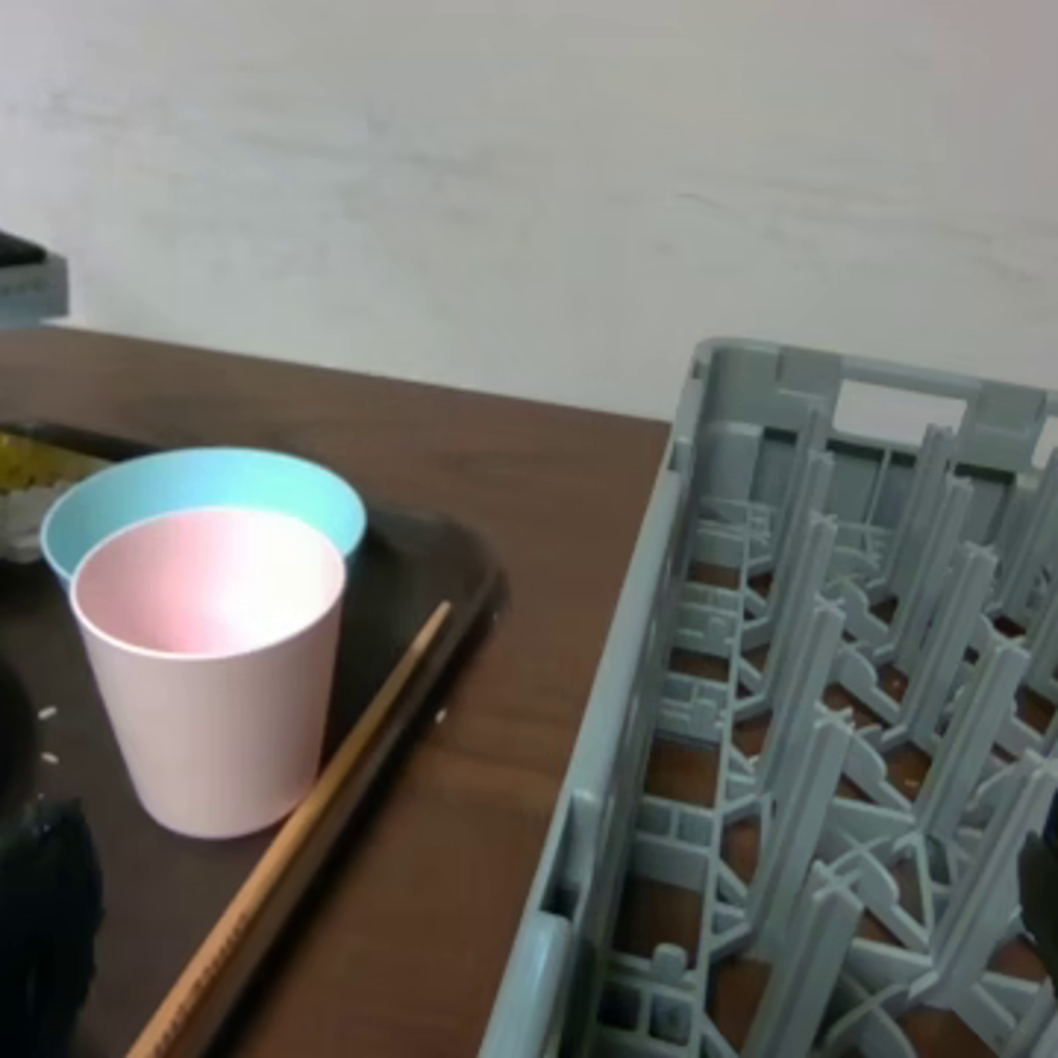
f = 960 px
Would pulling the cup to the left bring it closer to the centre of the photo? No.
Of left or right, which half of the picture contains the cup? Left.
